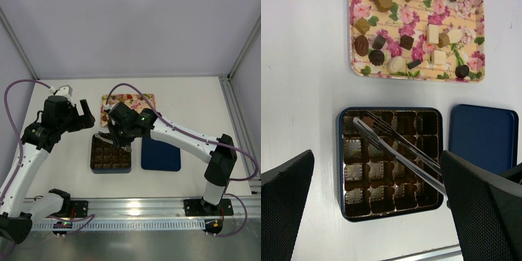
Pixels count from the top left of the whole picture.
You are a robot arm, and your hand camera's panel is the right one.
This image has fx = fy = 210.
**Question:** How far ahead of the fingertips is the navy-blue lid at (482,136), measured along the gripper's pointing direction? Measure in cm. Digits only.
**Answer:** 21.3

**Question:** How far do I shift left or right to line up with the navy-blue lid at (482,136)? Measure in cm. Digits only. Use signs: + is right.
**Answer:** +23.1

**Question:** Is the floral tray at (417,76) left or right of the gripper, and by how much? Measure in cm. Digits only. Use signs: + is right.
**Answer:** +7.7

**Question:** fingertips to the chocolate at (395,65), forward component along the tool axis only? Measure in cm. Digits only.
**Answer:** 26.8

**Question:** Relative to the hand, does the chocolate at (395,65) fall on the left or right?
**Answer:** right

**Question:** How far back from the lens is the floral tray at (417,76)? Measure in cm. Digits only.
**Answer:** 42.6

